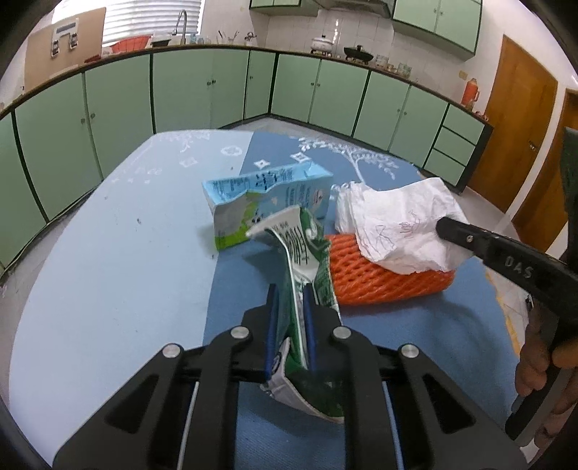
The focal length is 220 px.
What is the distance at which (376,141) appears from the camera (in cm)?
176.3

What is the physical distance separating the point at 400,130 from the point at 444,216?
188.0cm

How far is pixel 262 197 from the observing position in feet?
0.588

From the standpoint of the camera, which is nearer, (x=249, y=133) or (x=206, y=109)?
(x=249, y=133)

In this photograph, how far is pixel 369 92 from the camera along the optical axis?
1.510m

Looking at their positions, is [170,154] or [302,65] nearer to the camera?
[170,154]

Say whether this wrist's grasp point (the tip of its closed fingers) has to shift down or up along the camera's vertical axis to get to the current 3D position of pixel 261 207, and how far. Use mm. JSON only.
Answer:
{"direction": "up", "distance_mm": 59}

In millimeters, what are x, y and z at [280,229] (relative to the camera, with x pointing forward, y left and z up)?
(139, 6, 5)

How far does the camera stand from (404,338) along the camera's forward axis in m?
0.140

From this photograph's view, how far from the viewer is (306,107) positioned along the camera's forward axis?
1879 millimetres

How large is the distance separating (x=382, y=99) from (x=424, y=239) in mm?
1898

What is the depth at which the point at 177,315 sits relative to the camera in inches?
5.12

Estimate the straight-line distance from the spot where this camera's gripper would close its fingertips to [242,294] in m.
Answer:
0.041

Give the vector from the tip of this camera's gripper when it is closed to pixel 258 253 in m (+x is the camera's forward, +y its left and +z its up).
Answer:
(0.050, 0.026, 0.021)

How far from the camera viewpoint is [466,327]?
5.91 inches

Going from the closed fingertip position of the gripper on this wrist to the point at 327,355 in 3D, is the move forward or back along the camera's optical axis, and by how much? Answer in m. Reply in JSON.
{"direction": "back", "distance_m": 0.065}

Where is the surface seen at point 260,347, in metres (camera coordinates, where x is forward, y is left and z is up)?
(0.069, 0.010, -0.038)

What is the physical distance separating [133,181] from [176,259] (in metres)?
0.153

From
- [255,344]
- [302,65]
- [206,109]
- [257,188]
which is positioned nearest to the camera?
[255,344]

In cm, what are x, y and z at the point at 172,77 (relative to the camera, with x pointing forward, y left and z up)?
(95.5, 72.6, 98.5)

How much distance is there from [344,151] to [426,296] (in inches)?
11.20

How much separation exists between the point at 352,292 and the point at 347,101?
2.012m

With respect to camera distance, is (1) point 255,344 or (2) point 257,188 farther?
(2) point 257,188

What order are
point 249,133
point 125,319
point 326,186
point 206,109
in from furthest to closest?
1. point 206,109
2. point 249,133
3. point 326,186
4. point 125,319

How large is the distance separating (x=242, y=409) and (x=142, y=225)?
0.180m

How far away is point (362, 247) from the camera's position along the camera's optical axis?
164 mm

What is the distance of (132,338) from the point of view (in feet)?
0.360
